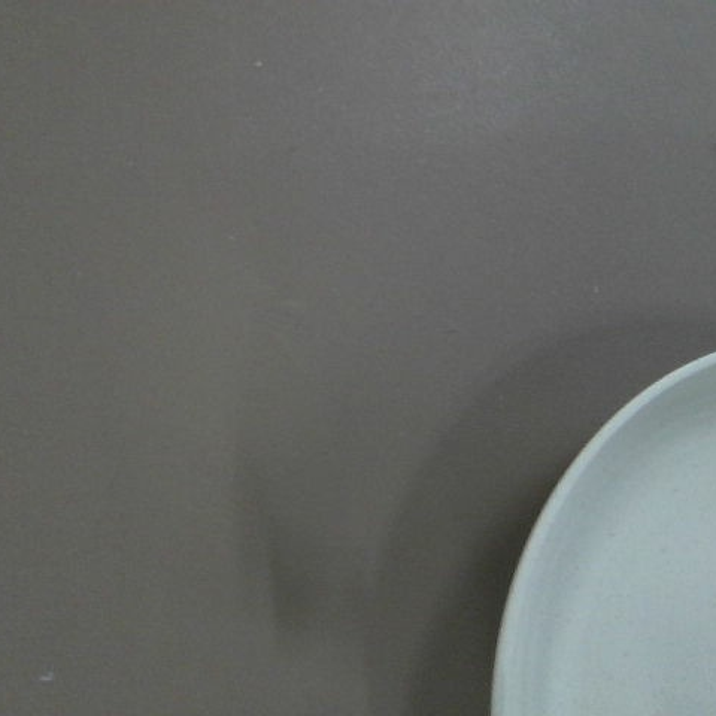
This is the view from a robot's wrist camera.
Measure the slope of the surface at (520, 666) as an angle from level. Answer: 34 deg
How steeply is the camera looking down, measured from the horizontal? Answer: 75 deg
